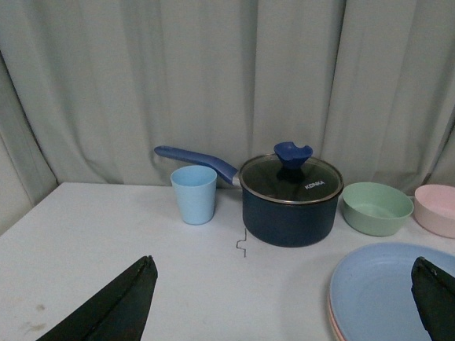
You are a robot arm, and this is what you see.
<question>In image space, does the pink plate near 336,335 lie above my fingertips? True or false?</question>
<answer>False.</answer>
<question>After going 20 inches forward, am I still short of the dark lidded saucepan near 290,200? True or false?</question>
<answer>false</answer>
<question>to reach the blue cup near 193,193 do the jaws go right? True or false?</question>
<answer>false</answer>
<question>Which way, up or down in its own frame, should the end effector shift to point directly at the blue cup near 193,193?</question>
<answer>Move the gripper down.</answer>
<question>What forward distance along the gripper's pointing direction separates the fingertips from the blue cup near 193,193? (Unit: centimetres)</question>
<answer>Still 35.7 centimetres.</answer>
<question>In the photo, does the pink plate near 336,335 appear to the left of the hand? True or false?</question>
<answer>false</answer>
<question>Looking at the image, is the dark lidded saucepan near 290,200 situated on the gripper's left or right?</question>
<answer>Should be right.</answer>
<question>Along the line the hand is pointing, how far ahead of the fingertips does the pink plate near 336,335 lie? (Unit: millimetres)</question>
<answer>Close to 144 millimetres.</answer>
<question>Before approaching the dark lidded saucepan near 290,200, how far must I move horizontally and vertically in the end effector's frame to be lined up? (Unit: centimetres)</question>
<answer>Move 5.1 centimetres right and 16.6 centimetres down.</answer>
